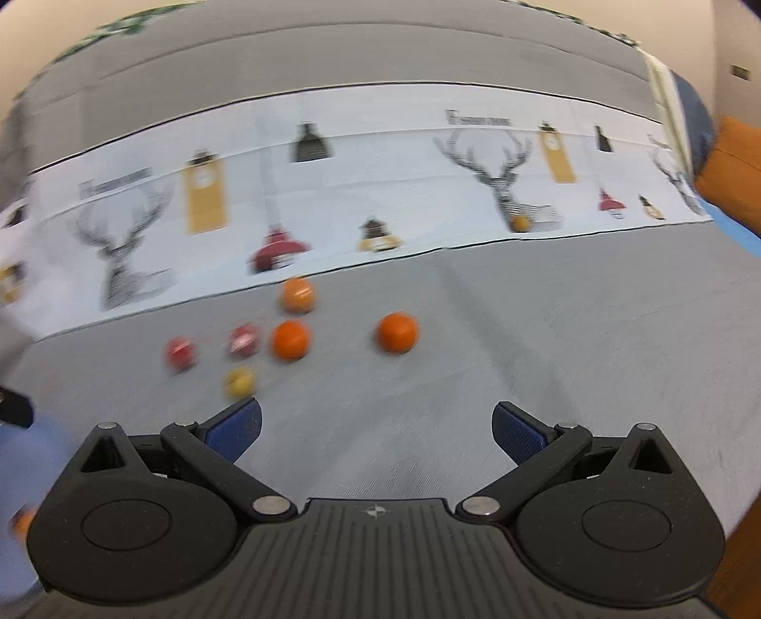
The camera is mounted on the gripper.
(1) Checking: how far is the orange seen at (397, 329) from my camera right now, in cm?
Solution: 30.9 centimetres
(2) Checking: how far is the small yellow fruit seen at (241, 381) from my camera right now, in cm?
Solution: 27.5 centimetres
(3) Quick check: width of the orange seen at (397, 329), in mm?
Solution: 37 millimetres
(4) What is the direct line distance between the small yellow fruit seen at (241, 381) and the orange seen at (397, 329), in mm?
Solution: 141 millimetres
